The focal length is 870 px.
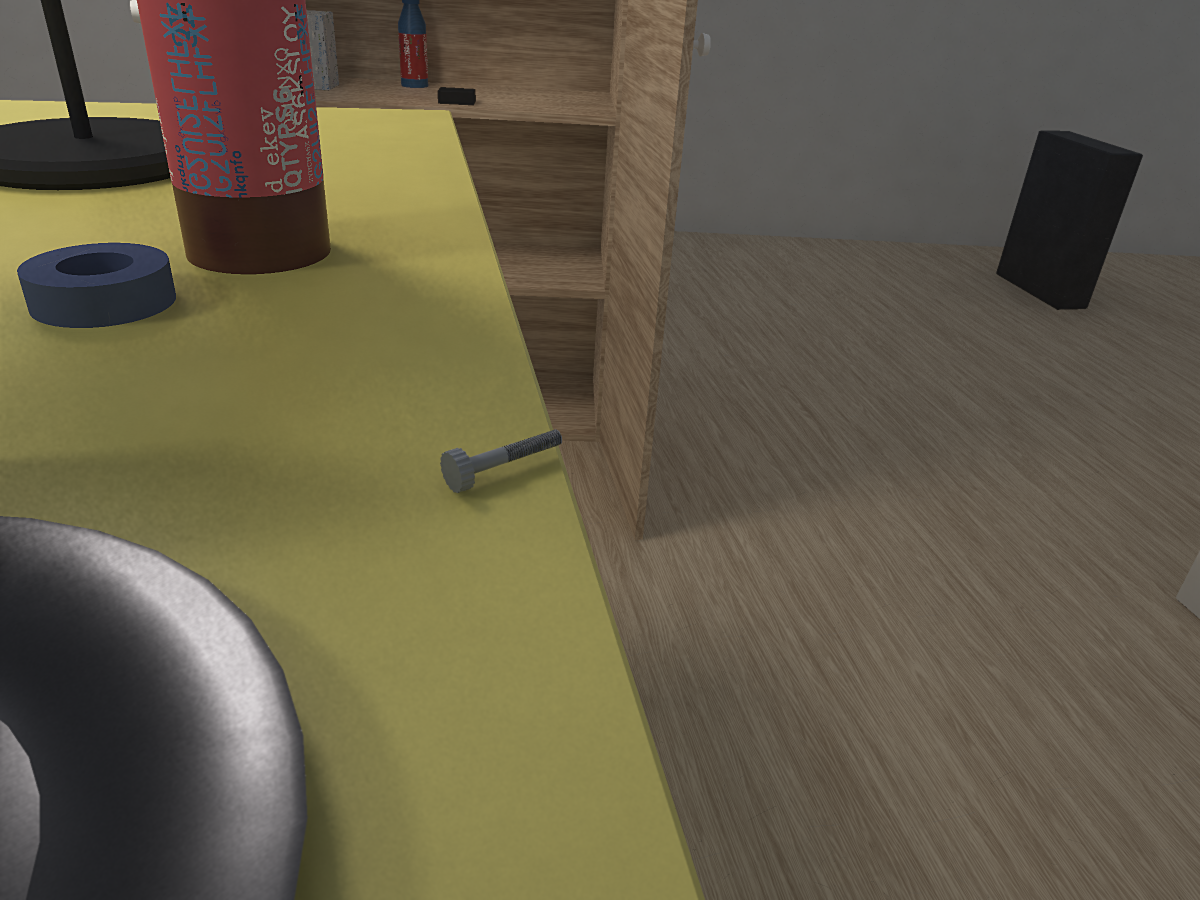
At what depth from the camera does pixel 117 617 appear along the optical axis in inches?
8.47

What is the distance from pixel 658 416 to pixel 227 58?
1516mm

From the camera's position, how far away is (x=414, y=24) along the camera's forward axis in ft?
5.048

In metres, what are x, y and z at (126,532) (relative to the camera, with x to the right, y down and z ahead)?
(-0.143, 0.025, 0.263)

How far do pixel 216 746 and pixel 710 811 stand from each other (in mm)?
956

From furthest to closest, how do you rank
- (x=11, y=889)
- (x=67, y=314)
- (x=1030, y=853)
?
1. (x=1030, y=853)
2. (x=67, y=314)
3. (x=11, y=889)

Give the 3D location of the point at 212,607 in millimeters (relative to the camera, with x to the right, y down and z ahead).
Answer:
(-97, 39, 217)

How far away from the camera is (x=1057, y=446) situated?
187.2 cm

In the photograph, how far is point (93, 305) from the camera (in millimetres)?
383

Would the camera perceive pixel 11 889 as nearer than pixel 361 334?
Yes

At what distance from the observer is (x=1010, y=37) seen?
2.785m

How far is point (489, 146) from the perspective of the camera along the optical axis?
1.722 metres

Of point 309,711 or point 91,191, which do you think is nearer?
point 309,711

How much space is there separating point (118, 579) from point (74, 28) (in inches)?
125.41

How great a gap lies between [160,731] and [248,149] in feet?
1.064

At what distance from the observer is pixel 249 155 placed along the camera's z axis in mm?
426

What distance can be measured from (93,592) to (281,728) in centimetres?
7.5

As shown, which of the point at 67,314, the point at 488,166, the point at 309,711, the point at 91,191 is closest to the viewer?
the point at 309,711

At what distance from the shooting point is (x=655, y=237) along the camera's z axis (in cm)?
126.6

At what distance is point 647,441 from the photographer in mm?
1392

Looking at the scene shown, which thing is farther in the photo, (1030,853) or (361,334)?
(1030,853)

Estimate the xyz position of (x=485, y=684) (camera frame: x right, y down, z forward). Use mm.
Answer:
(-29, 59, 219)

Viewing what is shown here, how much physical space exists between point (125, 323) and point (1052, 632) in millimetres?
1370
